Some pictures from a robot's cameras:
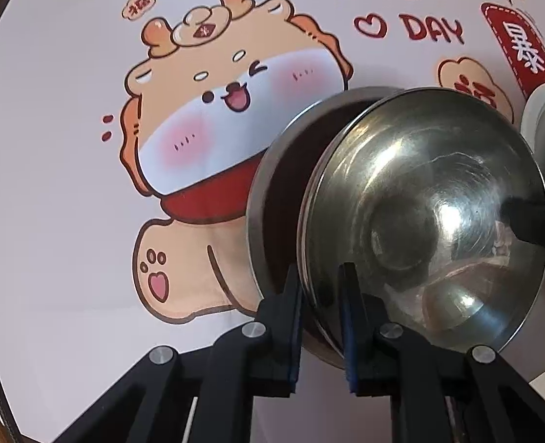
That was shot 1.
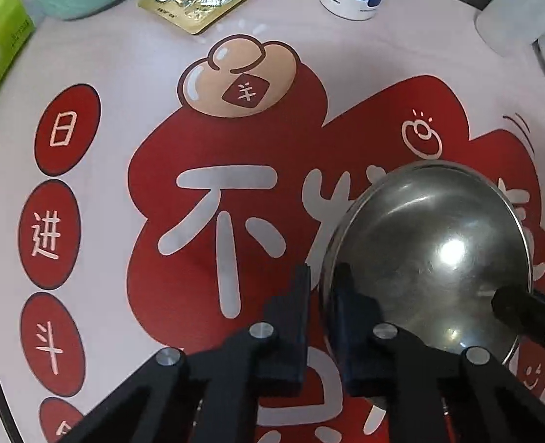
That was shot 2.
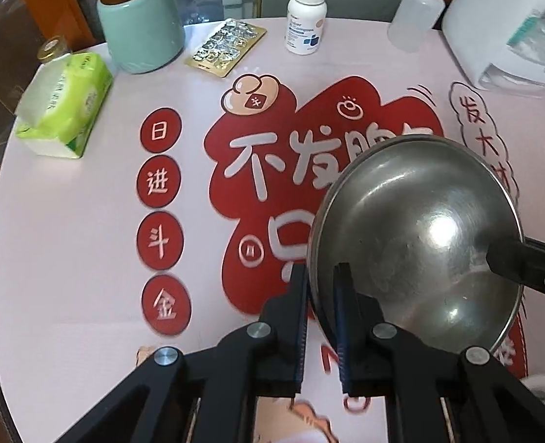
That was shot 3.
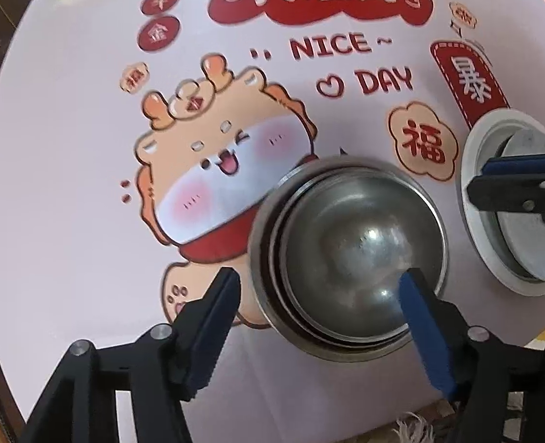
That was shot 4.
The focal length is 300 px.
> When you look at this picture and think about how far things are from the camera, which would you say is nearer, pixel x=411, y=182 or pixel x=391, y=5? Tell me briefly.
pixel x=411, y=182
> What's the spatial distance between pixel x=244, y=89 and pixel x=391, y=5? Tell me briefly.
Around 9.6 inches, point to point.
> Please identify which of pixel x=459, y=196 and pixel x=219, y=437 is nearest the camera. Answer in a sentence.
That's pixel x=219, y=437.
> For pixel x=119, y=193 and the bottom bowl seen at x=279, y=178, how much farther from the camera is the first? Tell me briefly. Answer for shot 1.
2.1 inches behind.
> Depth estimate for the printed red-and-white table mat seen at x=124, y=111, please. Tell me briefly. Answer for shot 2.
Estimated at 6.4 inches.
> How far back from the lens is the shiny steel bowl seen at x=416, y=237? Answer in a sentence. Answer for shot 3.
The shiny steel bowl seen at x=416, y=237 sits about 5.5 inches away.
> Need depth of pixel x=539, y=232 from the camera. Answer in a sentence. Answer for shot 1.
Its depth is about 3.7 inches.
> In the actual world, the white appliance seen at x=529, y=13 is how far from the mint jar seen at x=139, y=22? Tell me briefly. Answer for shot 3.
19.3 inches or so.
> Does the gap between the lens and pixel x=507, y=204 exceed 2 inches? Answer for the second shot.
yes
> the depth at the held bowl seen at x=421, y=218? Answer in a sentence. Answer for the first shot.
I'd estimate 5.0 inches.
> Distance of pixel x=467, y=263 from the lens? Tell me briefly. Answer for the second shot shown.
Around 5.0 inches.
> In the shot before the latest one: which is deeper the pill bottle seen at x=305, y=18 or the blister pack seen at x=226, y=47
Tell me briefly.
The blister pack, by depth.
